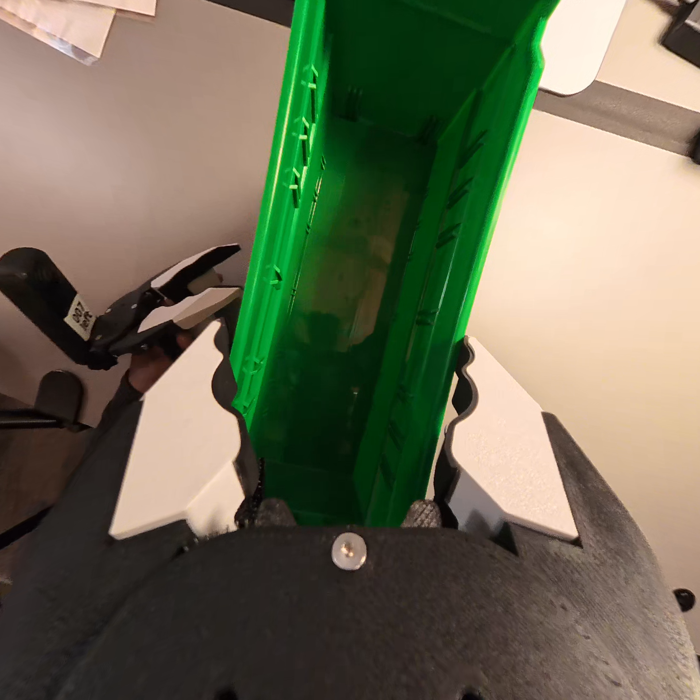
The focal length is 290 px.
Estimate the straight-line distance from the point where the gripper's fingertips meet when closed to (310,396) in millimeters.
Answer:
87

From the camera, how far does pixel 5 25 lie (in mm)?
368

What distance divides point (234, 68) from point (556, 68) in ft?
1.232

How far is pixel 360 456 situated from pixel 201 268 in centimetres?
25.7

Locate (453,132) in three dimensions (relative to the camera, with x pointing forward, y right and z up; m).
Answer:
(0.190, 0.067, 0.141)

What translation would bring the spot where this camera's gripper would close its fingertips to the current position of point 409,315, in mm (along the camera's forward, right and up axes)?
(40, 41, 8)

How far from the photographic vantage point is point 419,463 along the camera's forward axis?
14.1 cm

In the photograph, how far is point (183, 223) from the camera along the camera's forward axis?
1.244 ft

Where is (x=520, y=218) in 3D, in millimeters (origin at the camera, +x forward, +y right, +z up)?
(354, 205, 159)

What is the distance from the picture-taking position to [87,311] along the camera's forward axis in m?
0.291

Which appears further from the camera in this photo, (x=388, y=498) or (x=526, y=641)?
(x=388, y=498)

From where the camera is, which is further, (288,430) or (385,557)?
(288,430)

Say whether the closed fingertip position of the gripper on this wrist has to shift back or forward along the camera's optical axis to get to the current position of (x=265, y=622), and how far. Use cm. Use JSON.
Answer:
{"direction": "back", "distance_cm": 11.0}

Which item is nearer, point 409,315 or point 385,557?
point 385,557

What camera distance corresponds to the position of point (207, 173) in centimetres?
37.1

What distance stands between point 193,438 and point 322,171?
0.641ft

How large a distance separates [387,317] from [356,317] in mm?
23

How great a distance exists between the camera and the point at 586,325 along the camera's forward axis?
361mm

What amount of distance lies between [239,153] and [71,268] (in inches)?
10.76

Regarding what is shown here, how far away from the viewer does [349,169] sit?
20.6 centimetres

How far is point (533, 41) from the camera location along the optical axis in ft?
0.417

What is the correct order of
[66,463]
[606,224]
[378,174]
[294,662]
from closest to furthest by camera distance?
1. [294,662]
2. [378,174]
3. [606,224]
4. [66,463]

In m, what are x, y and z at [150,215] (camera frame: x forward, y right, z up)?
(0.381, -0.258, 0.174)

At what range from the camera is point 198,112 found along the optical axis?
365 millimetres

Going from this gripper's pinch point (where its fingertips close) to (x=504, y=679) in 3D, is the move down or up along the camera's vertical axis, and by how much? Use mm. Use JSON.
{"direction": "down", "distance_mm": 58}

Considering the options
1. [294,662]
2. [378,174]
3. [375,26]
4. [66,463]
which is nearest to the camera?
[294,662]

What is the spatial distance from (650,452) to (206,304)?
1.789 feet
